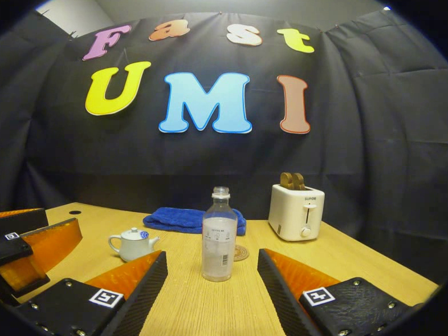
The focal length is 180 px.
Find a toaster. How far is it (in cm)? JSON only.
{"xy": [296, 212], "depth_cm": 42.7}
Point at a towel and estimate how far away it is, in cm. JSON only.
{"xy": [182, 219], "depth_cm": 55.0}
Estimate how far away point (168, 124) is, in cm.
64.7
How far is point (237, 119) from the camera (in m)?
0.653
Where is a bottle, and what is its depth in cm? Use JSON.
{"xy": [219, 235], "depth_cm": 26.2}
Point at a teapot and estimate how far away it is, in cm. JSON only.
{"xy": [133, 244], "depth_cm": 30.8}
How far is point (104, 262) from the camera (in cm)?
29.1
